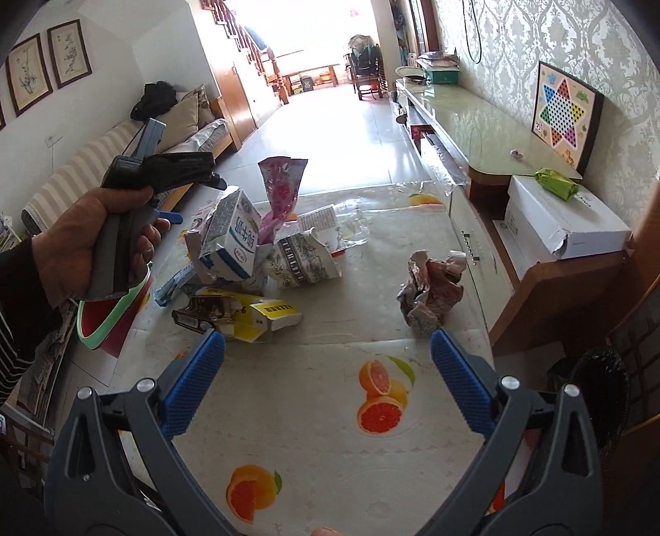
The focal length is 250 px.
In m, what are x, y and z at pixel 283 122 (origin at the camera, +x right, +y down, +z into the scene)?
(-0.514, -1.548, 2.566)

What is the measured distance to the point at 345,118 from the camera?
218.4 centimetres

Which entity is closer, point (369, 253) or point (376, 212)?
point (369, 253)

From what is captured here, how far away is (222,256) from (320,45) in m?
4.840

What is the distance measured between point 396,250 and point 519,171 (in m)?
0.465

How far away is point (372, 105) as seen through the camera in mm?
2427

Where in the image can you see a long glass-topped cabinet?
(466, 120)

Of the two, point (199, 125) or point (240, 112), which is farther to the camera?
point (240, 112)

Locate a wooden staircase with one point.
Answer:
[252, 45]

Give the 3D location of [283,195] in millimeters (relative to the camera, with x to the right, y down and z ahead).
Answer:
(-65, -91, 357)

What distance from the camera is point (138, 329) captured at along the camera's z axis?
33.1 centimetres

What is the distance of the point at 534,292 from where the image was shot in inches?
13.44

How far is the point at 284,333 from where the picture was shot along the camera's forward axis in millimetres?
284

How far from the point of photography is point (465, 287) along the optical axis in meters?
0.268

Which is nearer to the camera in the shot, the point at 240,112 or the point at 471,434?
the point at 471,434

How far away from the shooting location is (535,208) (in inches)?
15.21

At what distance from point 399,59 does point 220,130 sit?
7.127 ft

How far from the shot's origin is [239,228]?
27.3cm

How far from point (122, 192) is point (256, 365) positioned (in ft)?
0.752
